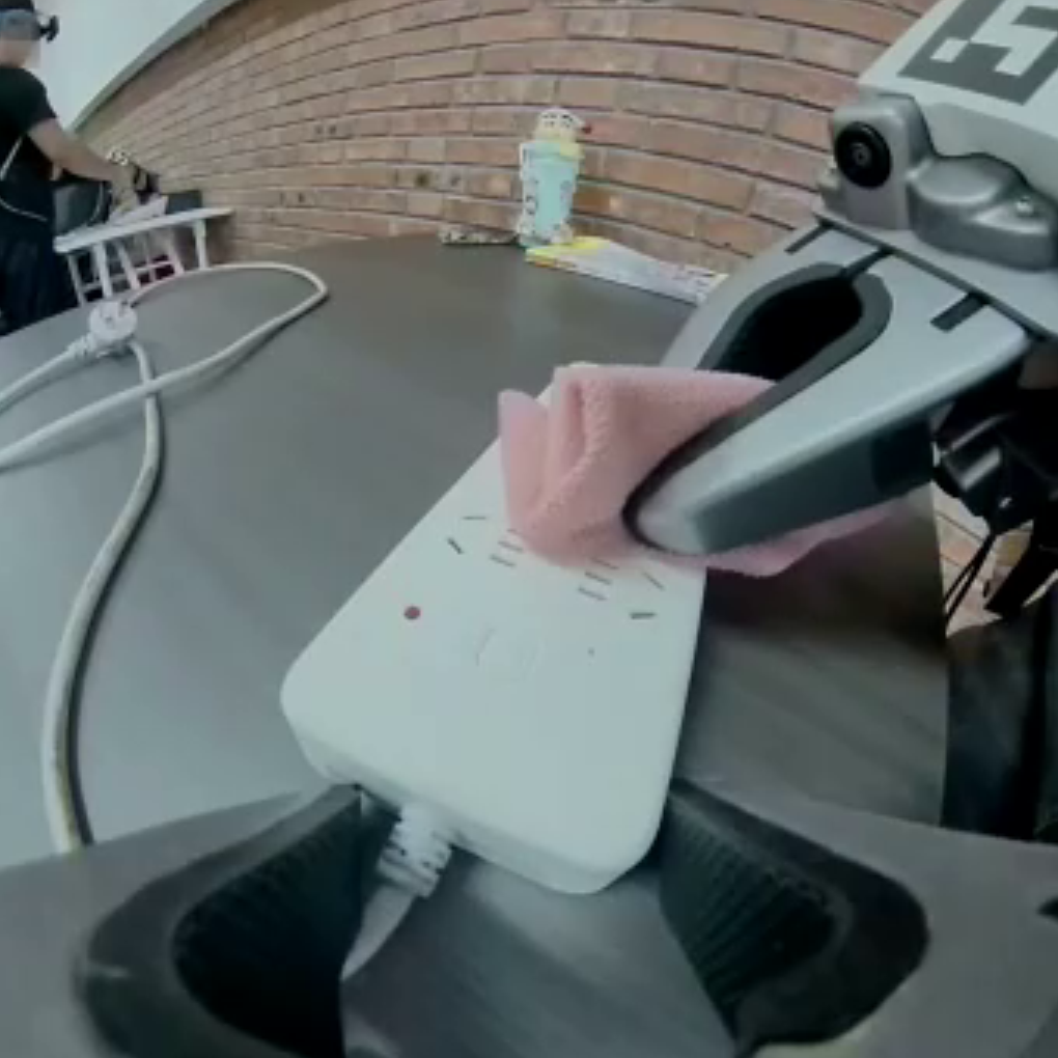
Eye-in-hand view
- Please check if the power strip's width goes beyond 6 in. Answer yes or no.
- no
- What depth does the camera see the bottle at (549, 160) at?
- 22.9 in
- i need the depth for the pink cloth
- 4.1 in
